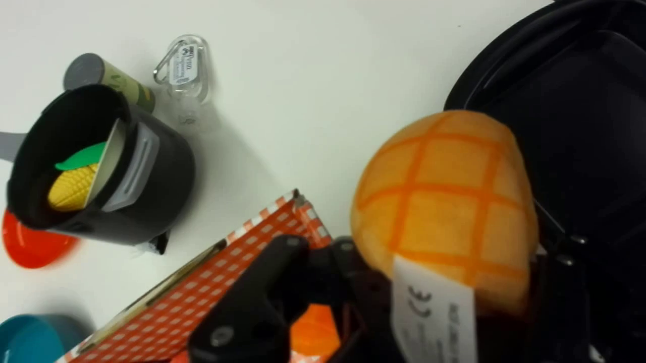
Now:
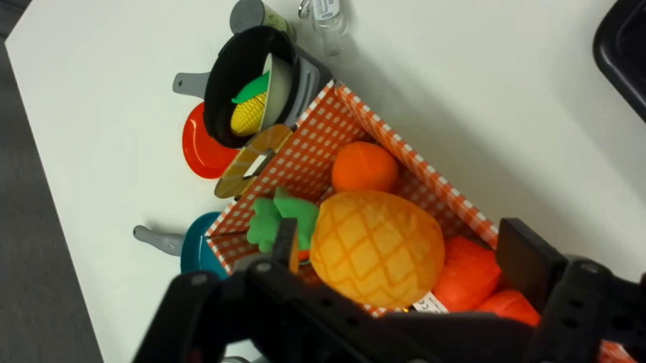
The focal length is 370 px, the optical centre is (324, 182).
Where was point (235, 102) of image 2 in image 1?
[60, 168]
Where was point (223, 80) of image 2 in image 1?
[47, 145]
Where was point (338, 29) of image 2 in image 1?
[197, 96]
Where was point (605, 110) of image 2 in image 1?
hidden
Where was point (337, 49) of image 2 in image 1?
[192, 116]
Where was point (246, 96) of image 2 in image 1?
[77, 163]
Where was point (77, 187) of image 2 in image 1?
out of view
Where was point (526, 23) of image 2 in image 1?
[383, 97]
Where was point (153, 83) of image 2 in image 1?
out of view
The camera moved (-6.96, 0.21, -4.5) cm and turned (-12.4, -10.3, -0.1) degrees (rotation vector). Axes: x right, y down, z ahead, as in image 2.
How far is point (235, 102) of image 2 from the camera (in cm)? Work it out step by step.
In image 1: (60, 168)
Lens distortion: small
Corrected for the turn = (60, 168) rotated by (12.4, 10.3, 0.1) degrees = (144, 91)
Parallax in x = 144 - 235 = -91 px
Pixels from centre = 144 - 324 = -180 px
Depth = (focal length · move right - pixels from centre · move ahead) / parallax = (370 · (-6.96) - (-180) · (-4.5)) / (-91) = (-2575.2 - 810) / (-91) = -3385.2 / (-91) = 37.2 cm
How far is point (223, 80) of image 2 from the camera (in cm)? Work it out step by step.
In image 1: (47, 145)
Lens distortion: small
Corrected for the turn = (47, 145) rotated by (12.4, 10.3, 0.1) degrees = (130, 69)
Parallax in x = 130 - 223 = -93 px
Pixels from centre = 130 - 324 = -194 px
Depth = (focal length · move right - pixels from centre · move ahead) / parallax = (370 · (-6.96) - (-194) · (-4.5)) / (-93) = (-2575.2 - 873) / (-93) = -3448.2 / (-93) = 37.1 cm
